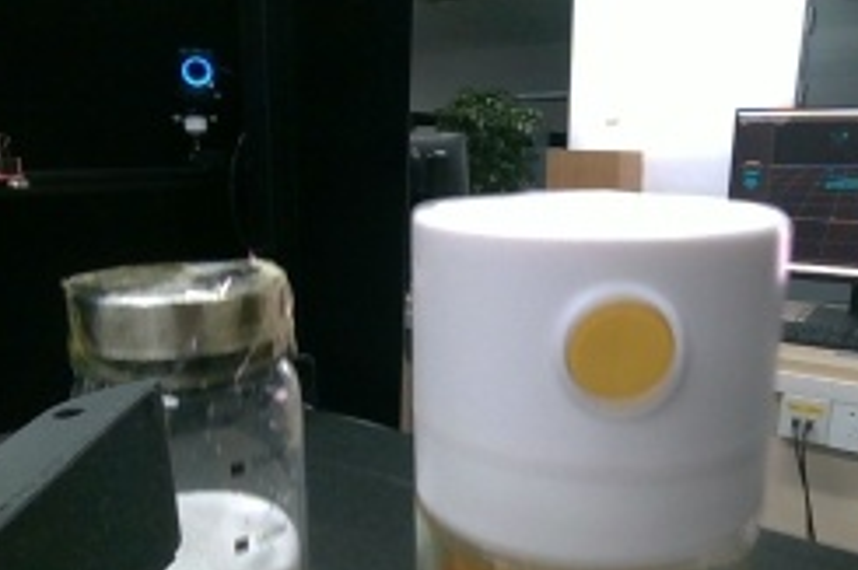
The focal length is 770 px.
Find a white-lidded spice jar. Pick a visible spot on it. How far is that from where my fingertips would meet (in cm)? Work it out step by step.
Where the fingertips would meet: at (527, 400), depth ≈ 11.2 cm
White-lidded spice jar: at (600, 477), depth ≈ 11.4 cm
Forward = object depth − fingertip depth = 11.4 − 11.2 = 0.2 cm
Right of the fingertips ≈ 1.1 cm
Down from the fingertips ≈ 1.2 cm
Distance = √(forward² + right² + down²) = √(0.2² + 1.1² + 1.2²) = 1.6 cm
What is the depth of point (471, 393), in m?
0.120
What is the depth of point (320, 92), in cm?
169.5
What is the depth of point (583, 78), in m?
3.920
